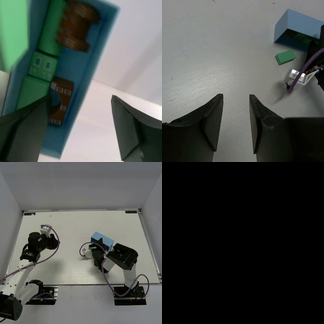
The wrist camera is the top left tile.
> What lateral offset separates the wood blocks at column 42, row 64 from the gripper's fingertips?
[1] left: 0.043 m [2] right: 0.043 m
1
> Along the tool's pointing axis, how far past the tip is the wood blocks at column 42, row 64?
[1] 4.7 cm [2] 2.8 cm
2
